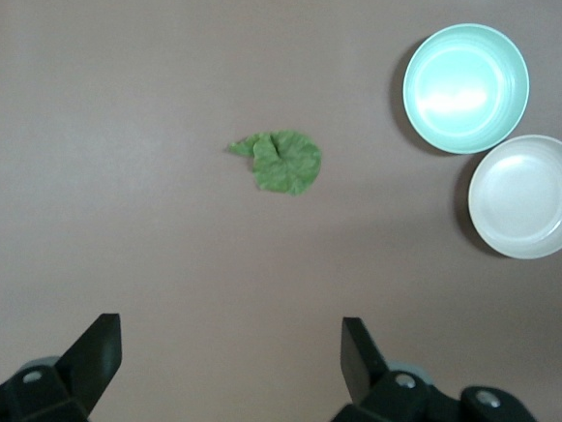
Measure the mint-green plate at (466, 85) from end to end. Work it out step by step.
Physical span ~ 19.9 cm
Endpoints: (466, 24), (466, 153)
Apparent span = 153 - 24 = 129 px
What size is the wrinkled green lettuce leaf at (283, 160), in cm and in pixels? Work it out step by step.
Physical span ~ 11.8 cm
Endpoints: (261, 132), (306, 189)
Apparent span = sqrt((306 - 261)**2 + (189 - 132)**2) = 73 px
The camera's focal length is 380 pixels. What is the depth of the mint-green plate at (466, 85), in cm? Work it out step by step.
Distance from the camera = focal length * physical span / apparent span = 380 * 19.9 / 129 = 58.6 cm
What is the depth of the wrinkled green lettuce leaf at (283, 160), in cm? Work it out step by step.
Distance from the camera = focal length * physical span / apparent span = 380 * 11.8 / 73 = 61.4 cm
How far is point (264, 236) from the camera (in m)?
0.621
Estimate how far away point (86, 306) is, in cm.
62.6
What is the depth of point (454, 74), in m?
0.596
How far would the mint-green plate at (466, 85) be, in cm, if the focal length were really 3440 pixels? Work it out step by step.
Distance from the camera = focal length * physical span / apparent span = 3440 * 19.9 / 129 = 530.7 cm
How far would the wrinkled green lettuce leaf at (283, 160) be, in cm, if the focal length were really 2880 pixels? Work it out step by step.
Distance from the camera = focal length * physical span / apparent span = 2880 * 11.8 / 73 = 465.5 cm
